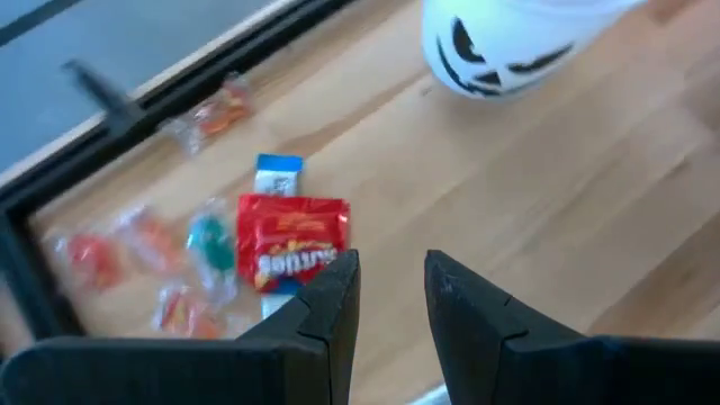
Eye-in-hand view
Prompt: What left-right shift would put the TCP in line with the red packet near column 294, row 228? (in centimetres) Count right as positive.
Response: -5.9

Prompt: on the wrist cam picture how far up or down is the black frame rail near column 128, row 125 from where the fingers aim
(in centimetres) Use signs: + is up.
Response: +2.0

Prompt: Which way is the black frame rail near column 128, row 125, left or right of the gripper jaws?
Response: left

Prompt: Question for the scene: gripper goes 9.5 cm ahead in its facing direction — is the red packet near column 294, row 228 still beyond it? (Y/N)
Response: Y

Prompt: Tell me how much farther the gripper must advance to line up with the black frame rail near column 128, row 125. (in centimetres)
Response: 17.7

